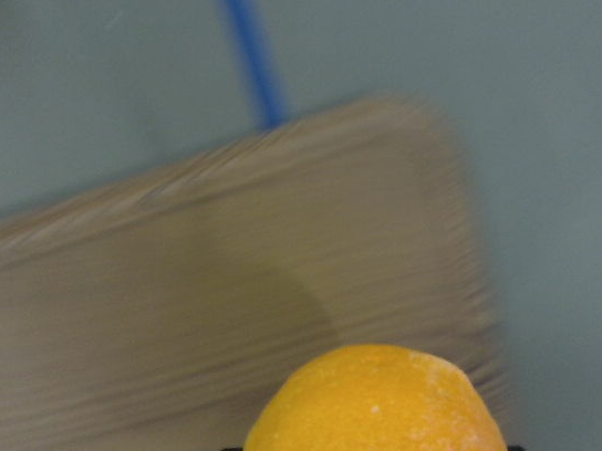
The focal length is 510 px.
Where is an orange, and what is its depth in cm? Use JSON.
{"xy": [376, 401], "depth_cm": 13.1}
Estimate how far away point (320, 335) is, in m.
0.193
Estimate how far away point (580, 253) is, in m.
0.212
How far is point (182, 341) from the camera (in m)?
0.188
